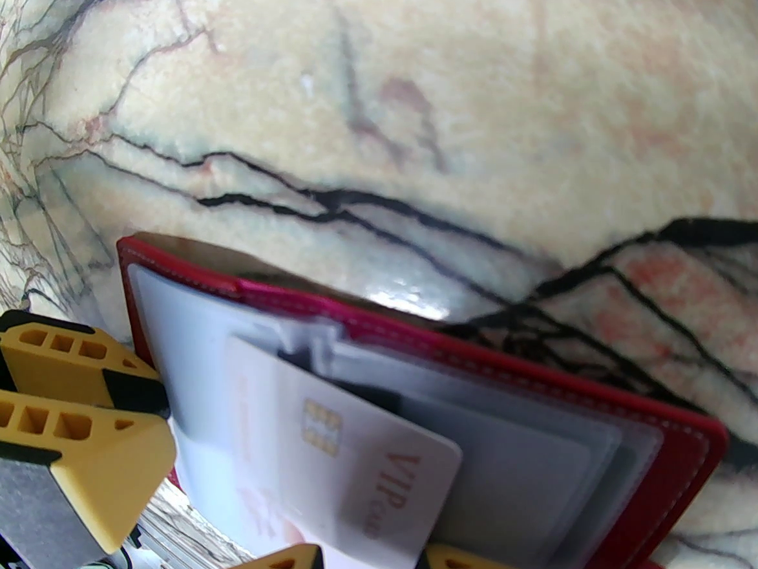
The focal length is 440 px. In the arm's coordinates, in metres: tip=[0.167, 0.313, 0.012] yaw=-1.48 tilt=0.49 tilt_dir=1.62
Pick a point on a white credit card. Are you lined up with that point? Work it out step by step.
White credit card: pixel (362, 474)
Where the gripper would land: (383, 527)
Gap right in the picture ≈ -0.006 m
Gap up in the picture ≈ 0.017 m
Picture right, in the arm's axes = (cos(yaw), sin(yaw)) = (cos(-1.48), sin(-1.48)) = (0.091, -0.996)
Picture up, in the arm's axes = (-sin(yaw), cos(yaw)) = (0.996, 0.091)
Move = gap right × picture right + gap up × picture up = -0.006 × (0.091, -0.996) + 0.017 × (0.996, 0.091) = (0.016, 0.008) m
Goal = tip + move = (0.167, 0.313) + (0.016, 0.008) = (0.183, 0.321) m
Length of the move = √(0.016² + 0.008²) = 0.018 m
Lined up (within 0.02 m)? 0.018 < 0.02, so yes
